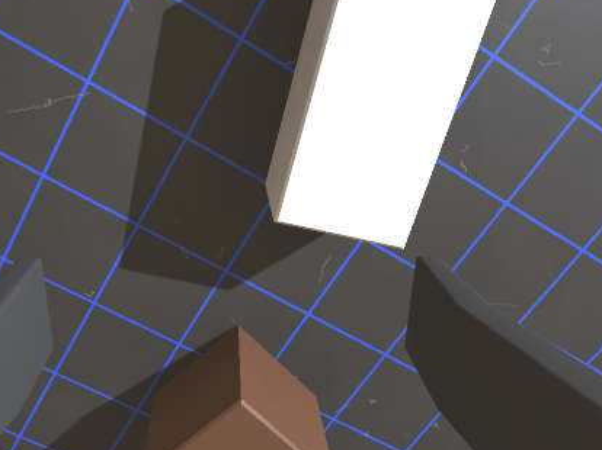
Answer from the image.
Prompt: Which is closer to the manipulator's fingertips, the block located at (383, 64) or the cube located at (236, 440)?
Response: Nearer: the block

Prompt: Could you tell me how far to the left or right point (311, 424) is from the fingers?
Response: 36 millimeters to the right or so.

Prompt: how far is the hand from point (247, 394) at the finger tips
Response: About 117 millimeters from point (247, 394).

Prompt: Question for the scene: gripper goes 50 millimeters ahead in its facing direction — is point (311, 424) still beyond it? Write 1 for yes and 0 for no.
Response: 1

